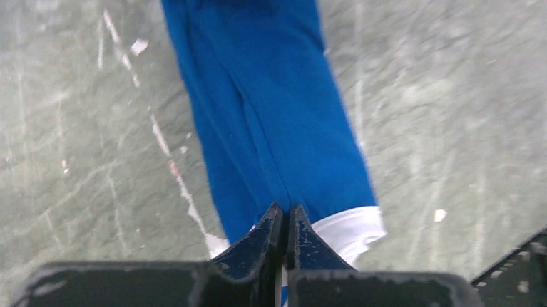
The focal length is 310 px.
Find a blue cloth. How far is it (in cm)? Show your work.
Location: (282, 156)
Endpoints: (194, 122), (335, 85)
Span in the image = sqrt((335 - 194)^2 + (122 - 85)^2) = 146 px
Physical span: about 8.6 cm
Distance = focal length * physical span / span in the image = 310 * 8.6 / 146 = 18.3 cm
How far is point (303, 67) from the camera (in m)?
0.180
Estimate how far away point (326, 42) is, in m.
0.208
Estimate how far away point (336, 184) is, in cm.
17.2
